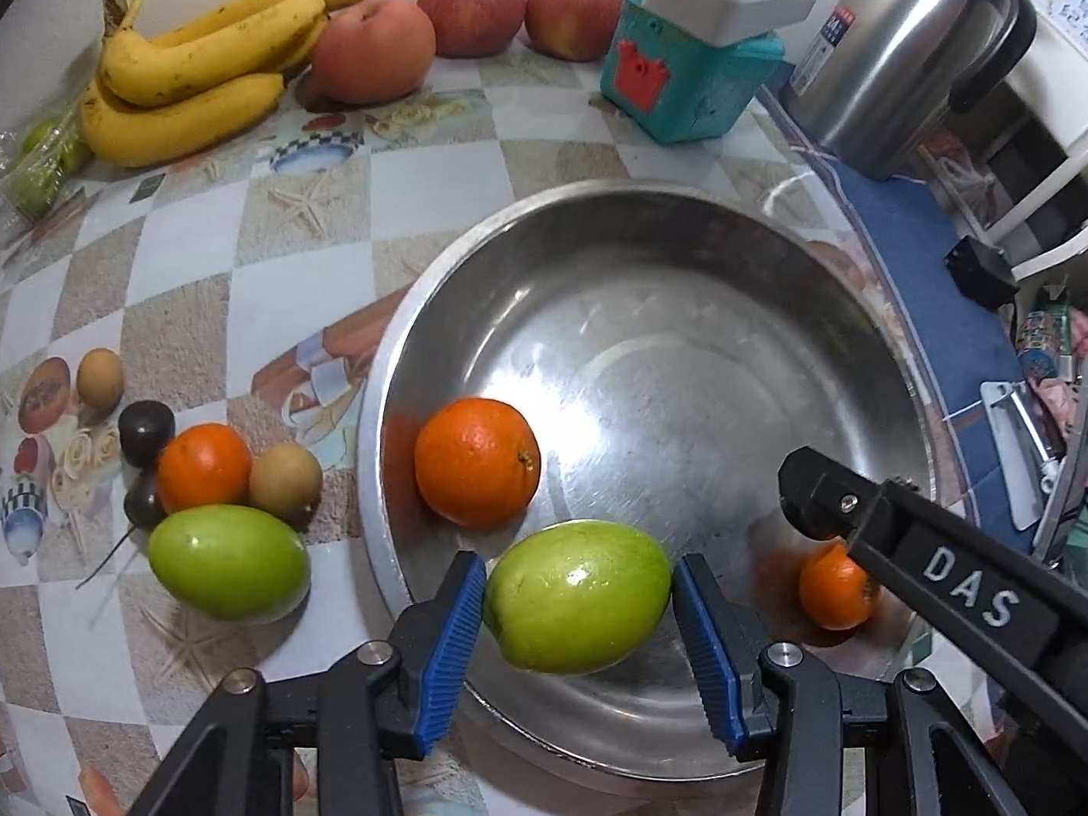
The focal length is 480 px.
Prompt: open gripper how much for the orange @ <477, 453>?
[1] 1.7 centimetres
[2] 3.7 centimetres
Response: [2]

Prompt: What's the depth of the green lime-like fruit @ <576, 596> in this frame?
[1] 16.1 centimetres
[2] 9.9 centimetres
Response: [2]

Prompt: How far would I have to move to get from the small tan round fruit @ <284, 484> to the orange @ <477, 453> in a straight line?
[1] 9.6 centimetres
[2] 6.4 centimetres
Response: [2]

Prompt: Quick one: depth of the small tan round fruit @ <284, 484>?
[1] 58.2 centimetres
[2] 124.1 centimetres
[3] 27.3 centimetres
[4] 12.8 centimetres
Response: [4]

